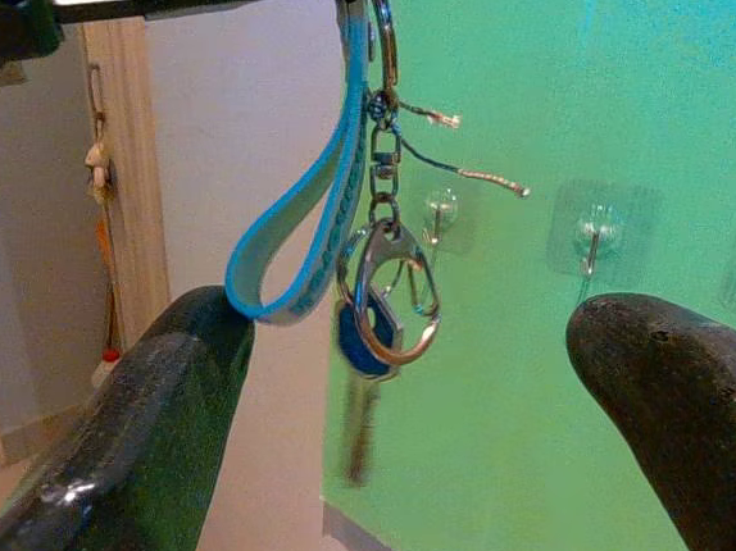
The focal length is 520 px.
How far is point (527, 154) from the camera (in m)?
0.312
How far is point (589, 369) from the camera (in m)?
0.094
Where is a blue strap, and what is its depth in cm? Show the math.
Location: (348, 141)
Opposite edges: (260, 320), (367, 52)
Apparent size = √((367 − 260)² + (320 − 52)²) = 289 px
Physical size ≈ 5.9 cm
Distance from the camera = focal length × physical size ÷ apparent size = 520 × 5.9 ÷ 289 = 10.6 cm
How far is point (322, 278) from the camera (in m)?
0.106
